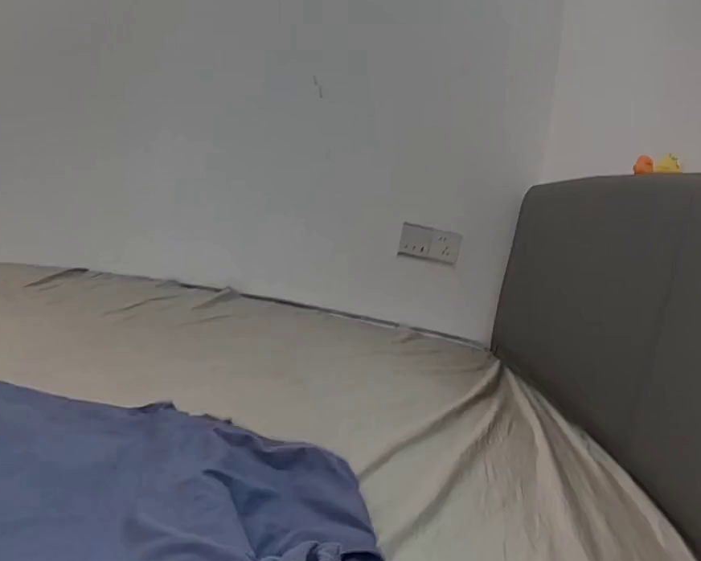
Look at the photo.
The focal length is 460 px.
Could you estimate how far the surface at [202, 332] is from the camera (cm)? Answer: 89.9 centimetres from the camera.
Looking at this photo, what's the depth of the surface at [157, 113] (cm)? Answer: I'd estimate 125.8 centimetres.
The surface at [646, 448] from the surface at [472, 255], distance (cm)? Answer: My estimate is 85.3 centimetres.
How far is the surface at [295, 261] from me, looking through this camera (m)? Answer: The depth is 1.342 metres.
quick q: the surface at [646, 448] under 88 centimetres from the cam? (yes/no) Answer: Yes.
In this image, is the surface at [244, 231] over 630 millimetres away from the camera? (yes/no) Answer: Yes.
